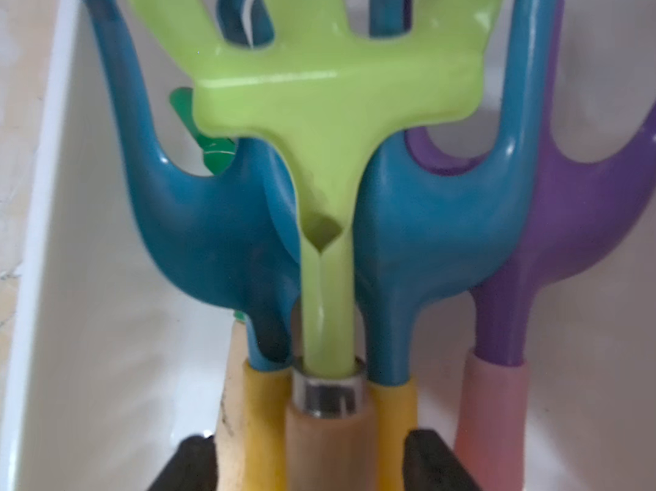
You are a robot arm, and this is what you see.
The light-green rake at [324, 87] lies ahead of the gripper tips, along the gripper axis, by 3.0 centimeters.
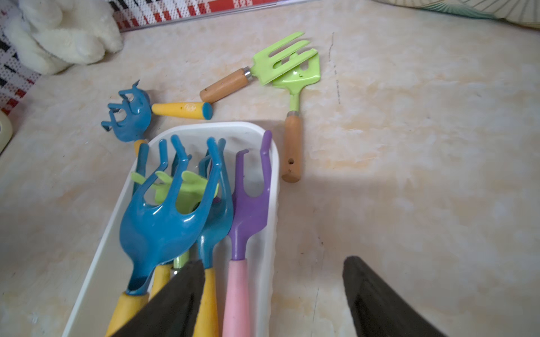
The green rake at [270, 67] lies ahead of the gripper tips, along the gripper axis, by 25.6 centimeters.
